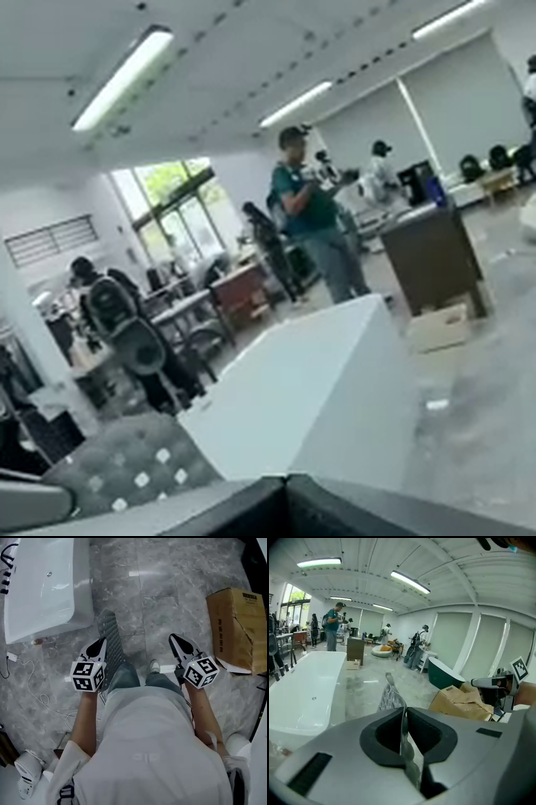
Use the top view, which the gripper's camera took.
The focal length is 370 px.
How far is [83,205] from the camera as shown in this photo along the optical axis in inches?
185.20

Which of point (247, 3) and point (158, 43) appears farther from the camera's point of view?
point (247, 3)

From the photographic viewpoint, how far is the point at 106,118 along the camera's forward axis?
363.9 cm

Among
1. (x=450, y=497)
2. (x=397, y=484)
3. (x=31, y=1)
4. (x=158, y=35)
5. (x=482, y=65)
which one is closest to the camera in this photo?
(x=450, y=497)

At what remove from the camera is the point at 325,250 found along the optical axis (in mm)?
2563

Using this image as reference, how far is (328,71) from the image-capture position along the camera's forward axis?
4.505m

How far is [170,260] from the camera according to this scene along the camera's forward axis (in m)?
4.958

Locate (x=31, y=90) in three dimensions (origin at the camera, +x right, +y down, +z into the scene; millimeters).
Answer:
(-1816, -1355, 2514)

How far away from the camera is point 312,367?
1304 mm

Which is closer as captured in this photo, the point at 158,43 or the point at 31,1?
the point at 31,1

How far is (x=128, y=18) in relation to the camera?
7.691 feet

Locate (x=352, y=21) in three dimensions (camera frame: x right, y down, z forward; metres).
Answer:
(0.936, -2.868, 3.864)

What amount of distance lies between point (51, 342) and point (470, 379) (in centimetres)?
324.4

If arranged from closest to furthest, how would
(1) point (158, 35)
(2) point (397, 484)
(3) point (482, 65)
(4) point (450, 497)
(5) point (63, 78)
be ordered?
(4) point (450, 497)
(2) point (397, 484)
(1) point (158, 35)
(5) point (63, 78)
(3) point (482, 65)

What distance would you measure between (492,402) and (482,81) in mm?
4537

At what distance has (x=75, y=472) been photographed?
24.8 centimetres

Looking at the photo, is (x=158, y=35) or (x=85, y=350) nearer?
(x=158, y=35)

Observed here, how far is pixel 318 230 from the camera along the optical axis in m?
2.526

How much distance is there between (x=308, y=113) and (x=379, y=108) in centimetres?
101.8

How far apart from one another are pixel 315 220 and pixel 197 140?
9.715 feet

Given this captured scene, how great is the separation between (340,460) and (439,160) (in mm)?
4839

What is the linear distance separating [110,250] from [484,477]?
16.033 feet

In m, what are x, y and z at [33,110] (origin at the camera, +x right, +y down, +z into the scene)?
(-1.949, -1.306, 2.770)
